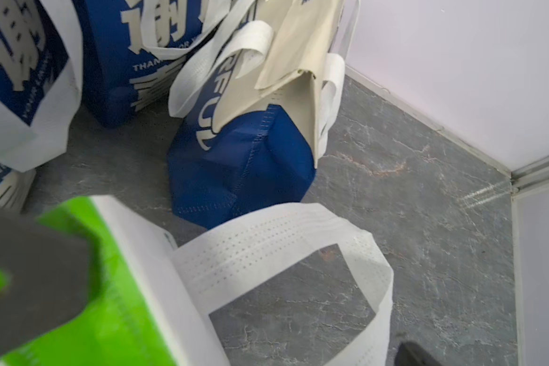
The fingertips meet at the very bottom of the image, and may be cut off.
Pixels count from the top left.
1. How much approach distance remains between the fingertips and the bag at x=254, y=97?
Around 11.5 centimeters.
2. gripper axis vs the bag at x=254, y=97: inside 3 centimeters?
No.
